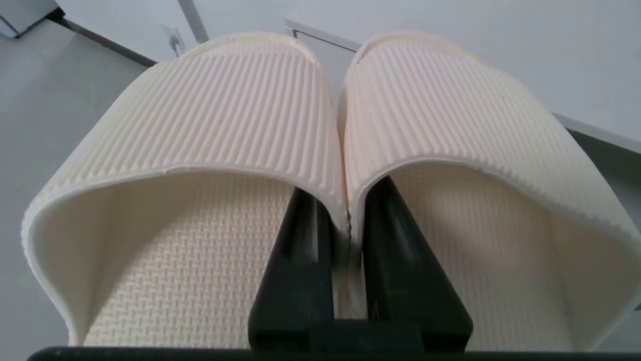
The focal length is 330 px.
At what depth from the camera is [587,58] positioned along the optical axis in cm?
32.2

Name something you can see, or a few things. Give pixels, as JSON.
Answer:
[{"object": "slippers", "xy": [377, 128]}]

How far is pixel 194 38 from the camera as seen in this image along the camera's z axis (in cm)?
90.9

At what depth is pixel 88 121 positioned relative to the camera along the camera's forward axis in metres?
1.406

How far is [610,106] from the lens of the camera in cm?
30.3
